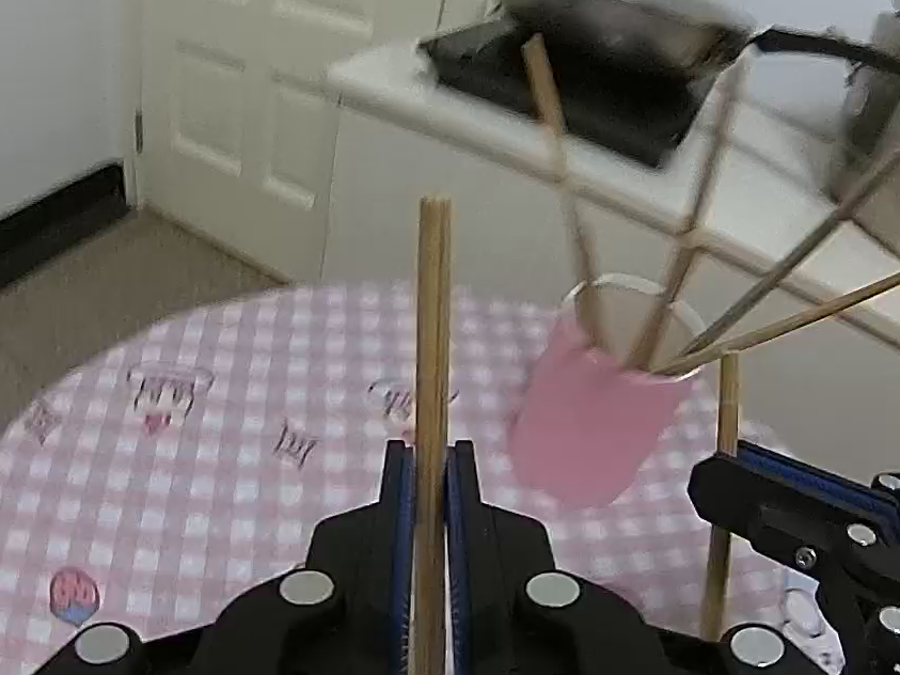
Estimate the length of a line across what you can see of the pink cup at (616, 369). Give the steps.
Actual size ≈ 13.4 cm
Endpoints: (558, 500), (655, 285)
Size in pixels = √((655 - 558)² + (500 - 285)²) = 236 px
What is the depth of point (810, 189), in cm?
66.3
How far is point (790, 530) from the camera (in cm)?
12.4
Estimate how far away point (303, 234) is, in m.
1.50
